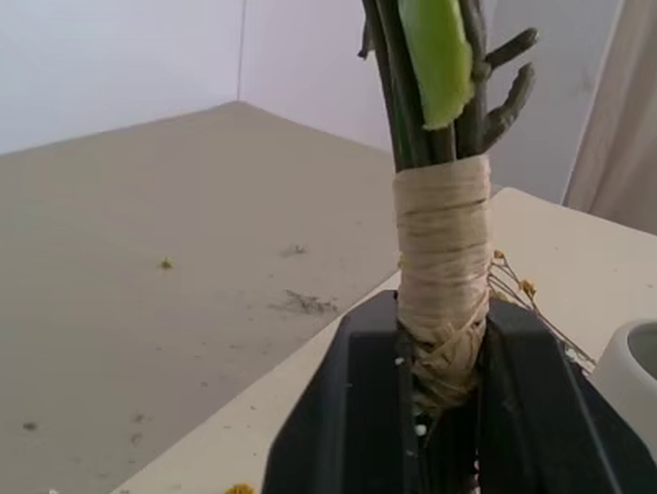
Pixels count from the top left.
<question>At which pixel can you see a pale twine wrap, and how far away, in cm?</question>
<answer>440,252, 7.4 cm</answer>
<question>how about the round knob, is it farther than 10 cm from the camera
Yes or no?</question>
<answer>I can't see the round knob here.</answer>
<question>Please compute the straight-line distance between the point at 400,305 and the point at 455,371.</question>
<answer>Around 1.1 cm.</answer>
